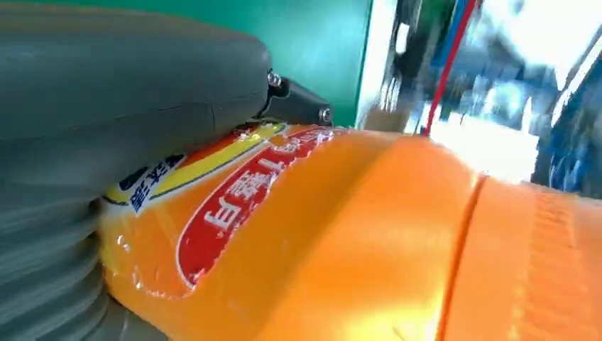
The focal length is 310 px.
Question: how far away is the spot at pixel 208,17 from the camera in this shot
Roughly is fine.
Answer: 13 inches

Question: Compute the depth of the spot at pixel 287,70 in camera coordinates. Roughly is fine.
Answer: 20 inches

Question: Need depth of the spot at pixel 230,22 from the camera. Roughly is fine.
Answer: 14 inches

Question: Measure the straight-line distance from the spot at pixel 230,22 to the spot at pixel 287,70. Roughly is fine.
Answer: 6 inches

